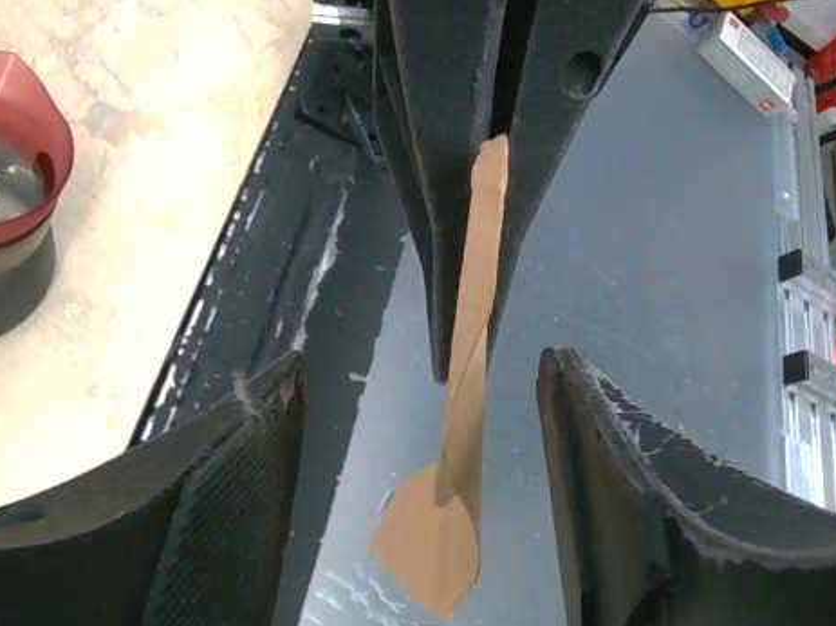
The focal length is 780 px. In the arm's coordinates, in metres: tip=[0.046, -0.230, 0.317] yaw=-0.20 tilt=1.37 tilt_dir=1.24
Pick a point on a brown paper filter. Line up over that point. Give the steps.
Brown paper filter: at (427, 529)
Spot straight below the gripper: (121, 545)
Error right in the picture ~ 0.018 m
Error up in the picture ~ -0.024 m (measured parallel to the ground, though from here the point appears above the landing spot)
Picture right, in the arm's axes = (cos(yaw), sin(yaw)) = (cos(-0.20), sin(-0.20)) = (0.980, -0.199)
Picture up, in the arm's axes = (-sin(yaw), cos(yaw)) = (0.199, 0.980)
Move = error right * picture right + error up * picture up = 0.018 * (0.980, -0.199) + (-0.024) * (0.199, 0.980) = (0.013, -0.027) m
New position = tip + move = (0.046, -0.230) + (0.013, -0.027) = (0.059, -0.257) m
Distance to move = sqrt(0.013**2 + (-0.027)**2) = 0.030 m
Lined up to begin with (within 0.02 m)? 0.030 >= 0.02, so no
